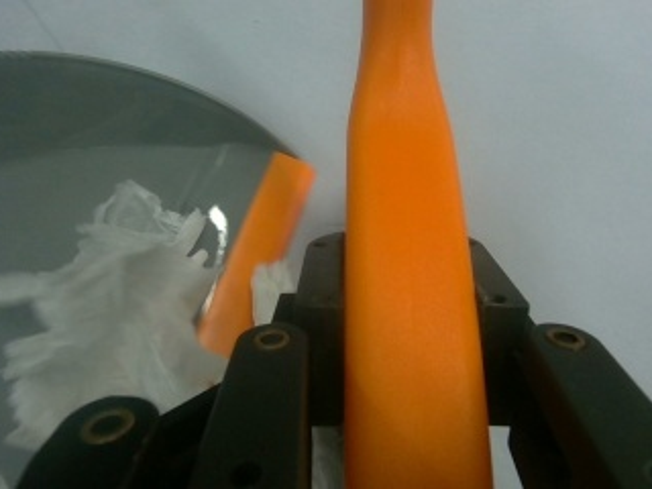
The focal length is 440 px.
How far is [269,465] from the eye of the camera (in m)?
0.048

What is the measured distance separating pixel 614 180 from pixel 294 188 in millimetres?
127

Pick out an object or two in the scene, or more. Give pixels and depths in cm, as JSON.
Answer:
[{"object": "paper", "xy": [113, 314], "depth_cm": 13.8}, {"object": "handle", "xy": [410, 284], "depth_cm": 7.7}]

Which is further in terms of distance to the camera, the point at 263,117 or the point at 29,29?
the point at 29,29

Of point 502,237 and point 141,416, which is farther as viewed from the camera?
point 502,237

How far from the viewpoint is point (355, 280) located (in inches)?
3.14

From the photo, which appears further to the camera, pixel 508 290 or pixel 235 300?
pixel 235 300

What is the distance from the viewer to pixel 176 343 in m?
0.130

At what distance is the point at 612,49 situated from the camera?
0.665 ft

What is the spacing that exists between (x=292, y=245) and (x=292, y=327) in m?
0.086

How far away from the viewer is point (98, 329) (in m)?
0.135

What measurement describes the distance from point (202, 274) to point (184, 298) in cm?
1.2

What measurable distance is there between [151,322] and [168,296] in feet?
0.036

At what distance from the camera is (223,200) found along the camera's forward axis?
170 millimetres

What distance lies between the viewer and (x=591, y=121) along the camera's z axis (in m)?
0.183

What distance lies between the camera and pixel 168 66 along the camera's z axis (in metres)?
0.203

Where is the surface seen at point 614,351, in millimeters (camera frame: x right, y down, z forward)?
(95, 35, 140)

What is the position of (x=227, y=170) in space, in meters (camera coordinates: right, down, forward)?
(-0.038, -0.029, 0.176)
